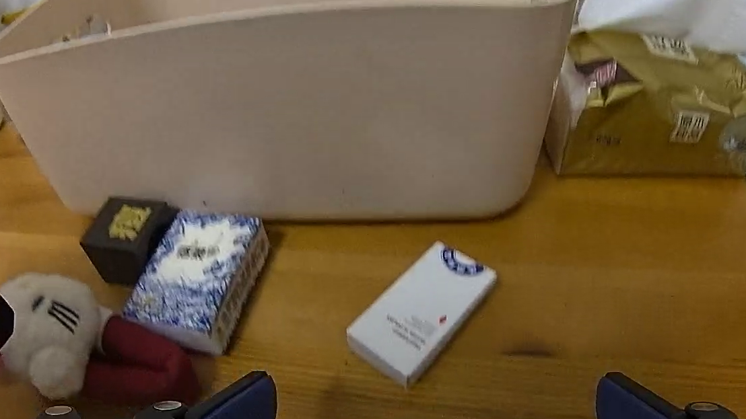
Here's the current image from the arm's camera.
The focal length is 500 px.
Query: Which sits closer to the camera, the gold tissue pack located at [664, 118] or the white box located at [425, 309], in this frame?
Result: The white box
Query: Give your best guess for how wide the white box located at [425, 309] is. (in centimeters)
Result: 3.3 cm
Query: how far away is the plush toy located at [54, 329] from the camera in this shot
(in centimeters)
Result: 14.9 cm
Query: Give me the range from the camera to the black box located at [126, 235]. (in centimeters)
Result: 19.6 cm
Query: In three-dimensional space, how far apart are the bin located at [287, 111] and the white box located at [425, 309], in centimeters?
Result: 9.4 cm
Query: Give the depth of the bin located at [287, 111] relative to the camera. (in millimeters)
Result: 179 mm
